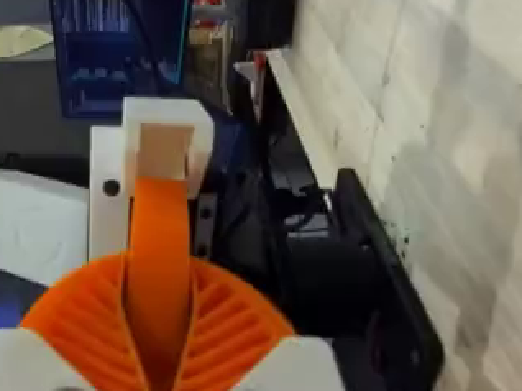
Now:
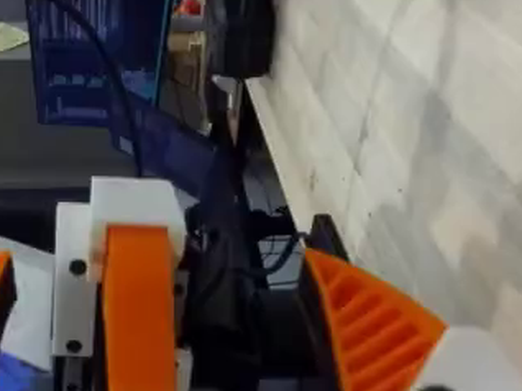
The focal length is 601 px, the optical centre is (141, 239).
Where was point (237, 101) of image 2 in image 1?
[259, 87]
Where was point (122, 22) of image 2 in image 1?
[144, 10]
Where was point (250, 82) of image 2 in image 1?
[272, 55]
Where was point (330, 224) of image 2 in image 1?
[354, 176]
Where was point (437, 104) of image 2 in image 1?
[456, 34]
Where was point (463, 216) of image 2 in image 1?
[484, 135]
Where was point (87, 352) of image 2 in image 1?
hidden
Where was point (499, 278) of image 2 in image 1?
[520, 187]
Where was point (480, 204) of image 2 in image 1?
[499, 120]
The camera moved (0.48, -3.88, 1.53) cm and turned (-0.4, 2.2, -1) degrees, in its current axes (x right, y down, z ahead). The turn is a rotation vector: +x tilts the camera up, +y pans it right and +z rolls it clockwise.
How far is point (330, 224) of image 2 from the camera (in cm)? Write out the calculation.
In image 1: (354, 176)
Lens distortion: small
Without the rotation = (354, 176) rotated by (0.4, -2.2, 1) degrees = (330, 176)
Shift in y = 176 - 224 = -48 px
Pixels from centre = 176 - 239 = -63 px
Depth = (focal length * move down - pixels from centre * move ahead) / shift = (601 * (-3.88) - (-63) * 1.53) / (-48) = (-2331.88 - (-96.39)) / (-48) = -2235.49 / (-48) = 46.6 cm
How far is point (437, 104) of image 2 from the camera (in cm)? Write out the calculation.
In image 1: (456, 34)
Lens distortion: small
Without the rotation = (456, 34) rotated by (0.4, -2.2, 1) degrees = (431, 39)
Shift in y = 39 - 104 = -65 px
Pixels from centre = 39 - 239 = -200 px
Depth = (focal length * move down - pixels from centre * move ahead) / shift = (601 * (-3.88) - (-200) * 1.53) / (-65) = (-2331.88 - (-306)) / (-65) = -2025.88 / (-65) = 31.2 cm
